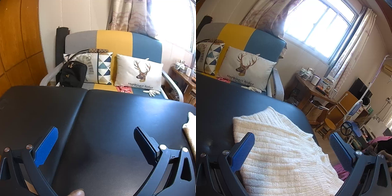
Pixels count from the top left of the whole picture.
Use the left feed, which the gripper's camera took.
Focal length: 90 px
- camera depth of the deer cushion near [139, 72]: 790 mm.
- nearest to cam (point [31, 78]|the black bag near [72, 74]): The black bag near [72, 74].
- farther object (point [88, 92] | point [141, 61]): Point [141, 61].
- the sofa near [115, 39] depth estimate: 795 mm.
